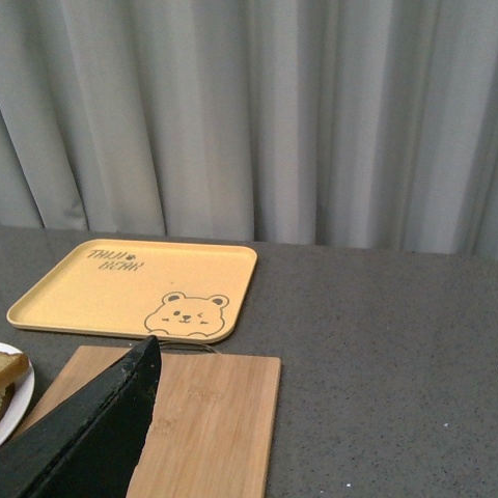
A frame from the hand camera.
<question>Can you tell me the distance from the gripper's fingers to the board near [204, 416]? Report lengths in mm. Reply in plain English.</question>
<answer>The gap from the gripper tips to the board near [204, 416] is around 341 millimeters.</answer>
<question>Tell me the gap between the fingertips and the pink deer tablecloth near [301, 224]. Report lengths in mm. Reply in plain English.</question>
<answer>I'd need a view that shows the pink deer tablecloth, and this one doesn't.</answer>
